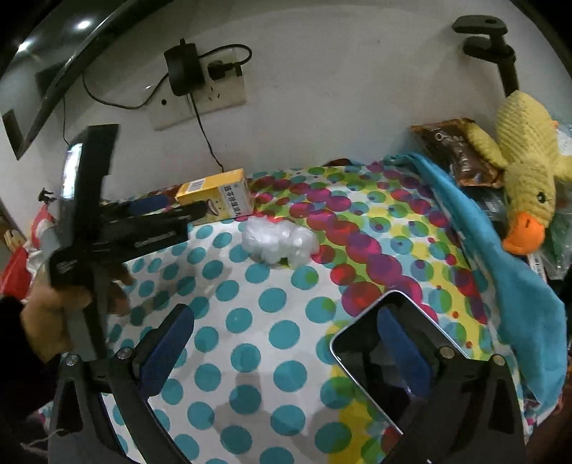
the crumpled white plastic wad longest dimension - 7.3 centimeters
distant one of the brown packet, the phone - the brown packet
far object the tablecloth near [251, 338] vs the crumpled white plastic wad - the crumpled white plastic wad
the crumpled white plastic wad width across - 4.2 centimeters
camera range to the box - 24.5 centimeters
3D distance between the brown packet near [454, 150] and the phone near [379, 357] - 22.9 centimeters
